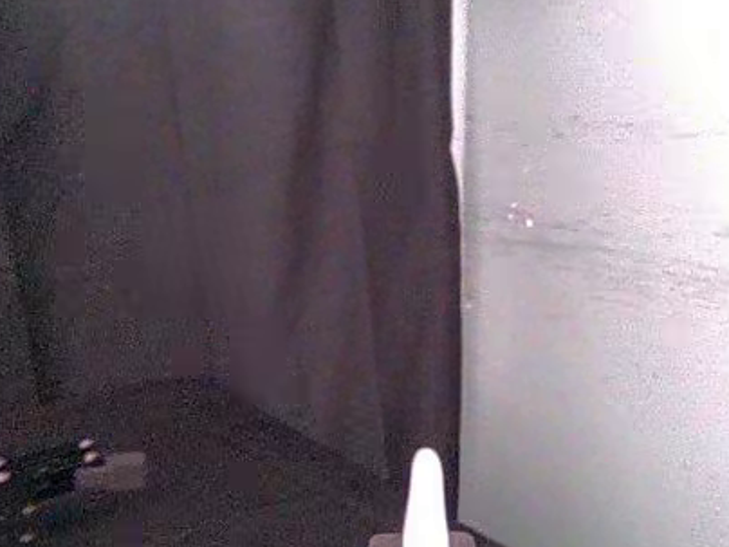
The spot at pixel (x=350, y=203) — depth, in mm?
Looks like 847 millimeters.

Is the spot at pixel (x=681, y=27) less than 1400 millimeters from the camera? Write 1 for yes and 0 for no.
1

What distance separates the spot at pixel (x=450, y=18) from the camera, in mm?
I'd estimate 826 millimeters.

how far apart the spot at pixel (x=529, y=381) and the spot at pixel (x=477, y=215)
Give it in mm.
Close to 208 millimeters.

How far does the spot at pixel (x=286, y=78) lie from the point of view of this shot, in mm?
The spot at pixel (x=286, y=78) sits about 795 millimeters away.

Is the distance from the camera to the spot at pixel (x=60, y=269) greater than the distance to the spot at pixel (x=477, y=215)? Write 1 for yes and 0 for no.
0

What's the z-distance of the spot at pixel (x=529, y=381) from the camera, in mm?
About 833 millimeters.

